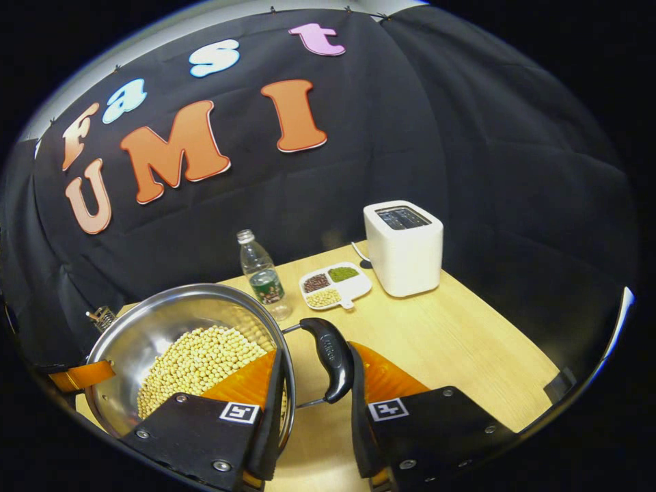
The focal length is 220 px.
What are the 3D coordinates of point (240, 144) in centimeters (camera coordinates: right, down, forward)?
(-25.8, -35.6, 56.1)

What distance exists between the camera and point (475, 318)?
0.314 m

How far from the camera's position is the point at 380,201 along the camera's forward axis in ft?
2.514

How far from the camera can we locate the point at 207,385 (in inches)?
5.80

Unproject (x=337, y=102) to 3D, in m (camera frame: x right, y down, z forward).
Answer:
(0.044, -0.547, 0.584)

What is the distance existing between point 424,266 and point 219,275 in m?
0.662

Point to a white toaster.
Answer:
[405, 247]

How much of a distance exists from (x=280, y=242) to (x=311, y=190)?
0.745 feet

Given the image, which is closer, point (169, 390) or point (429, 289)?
point (169, 390)

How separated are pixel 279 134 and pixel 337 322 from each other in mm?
618

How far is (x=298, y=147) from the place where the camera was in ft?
2.039

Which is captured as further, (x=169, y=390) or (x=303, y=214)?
(x=303, y=214)

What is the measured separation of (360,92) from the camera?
57.8cm

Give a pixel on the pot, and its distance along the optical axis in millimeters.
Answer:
(165,322), 194 millimeters

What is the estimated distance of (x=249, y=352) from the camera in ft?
0.596

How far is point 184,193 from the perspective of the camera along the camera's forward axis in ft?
1.837

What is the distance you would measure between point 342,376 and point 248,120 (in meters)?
0.724

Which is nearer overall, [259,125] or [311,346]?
[311,346]

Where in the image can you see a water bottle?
(261, 277)

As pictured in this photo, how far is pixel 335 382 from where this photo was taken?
0.103 meters
